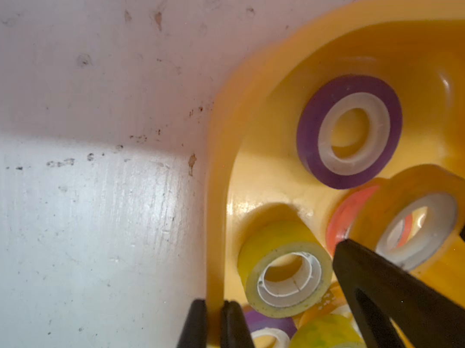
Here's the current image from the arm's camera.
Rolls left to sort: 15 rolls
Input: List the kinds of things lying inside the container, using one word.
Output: Tape
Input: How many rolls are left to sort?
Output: 15 rolls
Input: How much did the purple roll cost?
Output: The photo can't tell me that.
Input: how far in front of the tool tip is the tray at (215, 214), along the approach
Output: Close to 0.4 inches.
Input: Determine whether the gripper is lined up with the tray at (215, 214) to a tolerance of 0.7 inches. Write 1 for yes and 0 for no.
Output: 0
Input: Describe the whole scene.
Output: A yellow-orange container holding several rolls of tape in colours such as purple and yellow sits on a scuffed, pale surface. Dark gripper fingers reach in from the bottom of the view, near some of the rolls.
